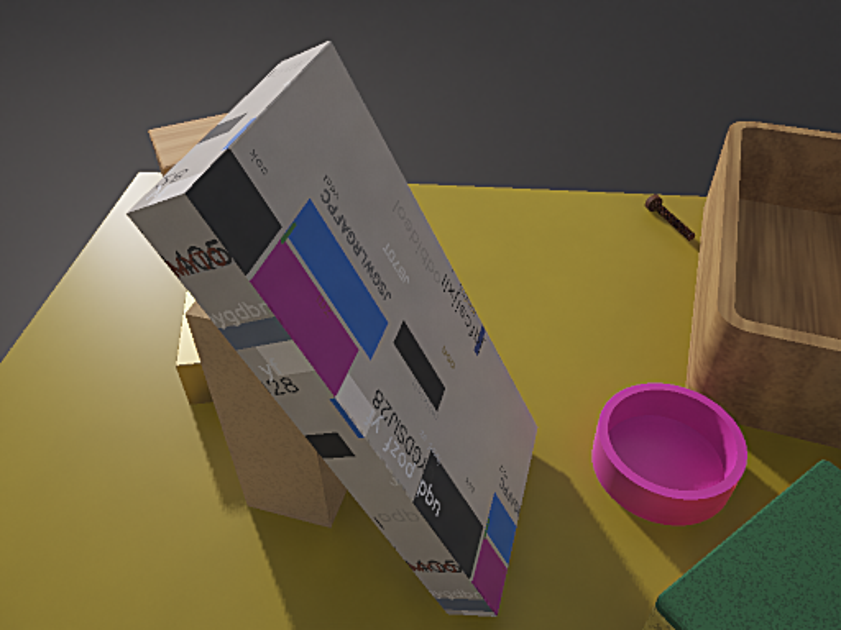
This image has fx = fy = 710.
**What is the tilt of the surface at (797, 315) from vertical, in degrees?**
approx. 90 degrees

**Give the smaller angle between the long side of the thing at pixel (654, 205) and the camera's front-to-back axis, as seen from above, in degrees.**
approx. 20 degrees

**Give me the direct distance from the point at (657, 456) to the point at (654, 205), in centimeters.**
approx. 21 cm

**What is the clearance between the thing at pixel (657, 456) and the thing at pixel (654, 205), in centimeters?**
approx. 15 cm

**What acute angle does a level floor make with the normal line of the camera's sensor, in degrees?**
approx. 43 degrees

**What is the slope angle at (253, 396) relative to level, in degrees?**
approx. 90 degrees

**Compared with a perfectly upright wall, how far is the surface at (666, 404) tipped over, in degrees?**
approx. 1 degree

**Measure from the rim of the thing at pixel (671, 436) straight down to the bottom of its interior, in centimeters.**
approx. 2 cm

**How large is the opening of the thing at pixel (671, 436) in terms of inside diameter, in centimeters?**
approx. 6 cm

